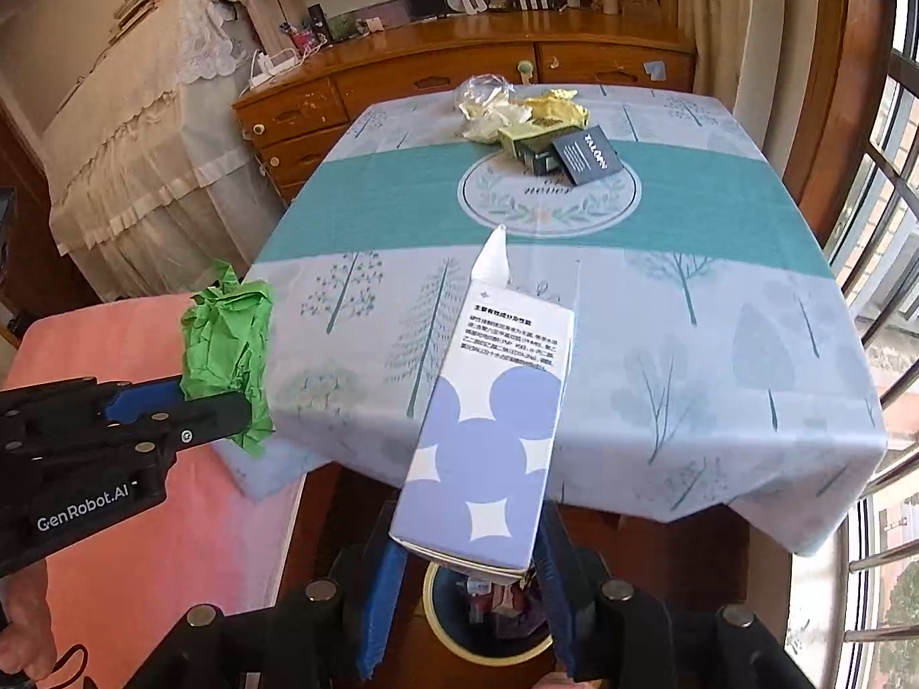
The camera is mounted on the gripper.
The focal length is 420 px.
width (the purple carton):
35 mm
